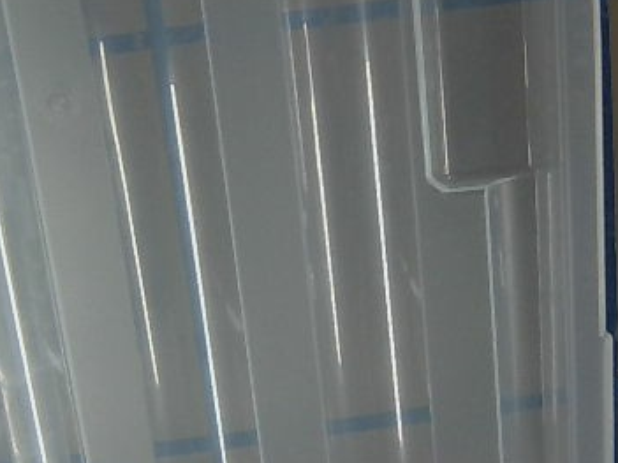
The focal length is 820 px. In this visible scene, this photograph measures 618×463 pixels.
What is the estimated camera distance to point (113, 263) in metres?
0.463

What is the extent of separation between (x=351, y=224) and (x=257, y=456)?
6.06 inches

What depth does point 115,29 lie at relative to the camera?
1.410ft

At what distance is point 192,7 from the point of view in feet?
1.408

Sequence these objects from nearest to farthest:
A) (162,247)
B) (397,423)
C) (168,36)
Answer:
1. (168,36)
2. (162,247)
3. (397,423)

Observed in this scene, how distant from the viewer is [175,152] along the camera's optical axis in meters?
0.448

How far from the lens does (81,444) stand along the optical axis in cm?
48.9

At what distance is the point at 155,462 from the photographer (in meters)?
0.496

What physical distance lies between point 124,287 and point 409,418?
0.186m

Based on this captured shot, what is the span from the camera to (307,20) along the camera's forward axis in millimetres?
434

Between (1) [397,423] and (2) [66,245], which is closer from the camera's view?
(2) [66,245]

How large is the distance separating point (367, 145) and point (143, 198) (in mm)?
128

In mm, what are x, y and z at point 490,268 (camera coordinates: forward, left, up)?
(476, -105, -21)

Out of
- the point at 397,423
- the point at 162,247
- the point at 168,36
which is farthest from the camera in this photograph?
the point at 397,423

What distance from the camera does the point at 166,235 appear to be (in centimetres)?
46.0

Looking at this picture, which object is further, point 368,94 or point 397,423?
point 397,423

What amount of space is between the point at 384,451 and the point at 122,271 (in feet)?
0.628

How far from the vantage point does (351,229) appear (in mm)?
465

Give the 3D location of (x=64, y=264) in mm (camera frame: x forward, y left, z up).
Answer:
(461, 138, -19)

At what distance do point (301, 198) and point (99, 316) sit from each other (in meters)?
0.134

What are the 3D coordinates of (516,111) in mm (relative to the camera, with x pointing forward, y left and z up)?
(453, -115, 67)

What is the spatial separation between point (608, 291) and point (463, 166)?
11.7 centimetres
